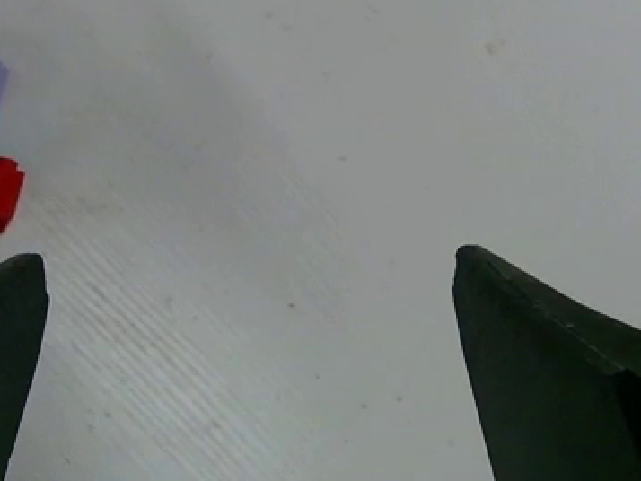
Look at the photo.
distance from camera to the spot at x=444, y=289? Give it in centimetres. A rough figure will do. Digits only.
39
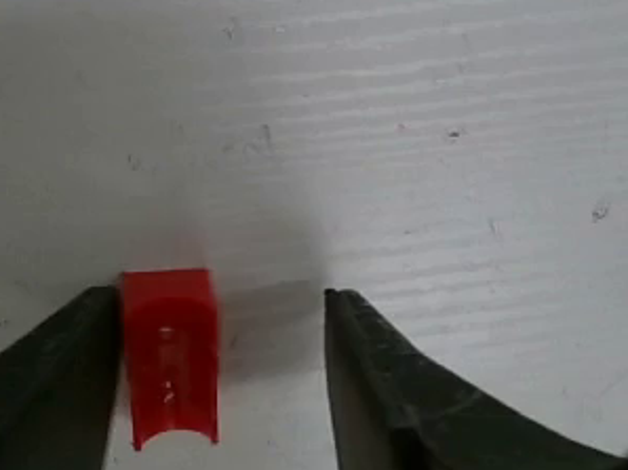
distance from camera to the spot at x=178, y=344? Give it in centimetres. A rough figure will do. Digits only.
14
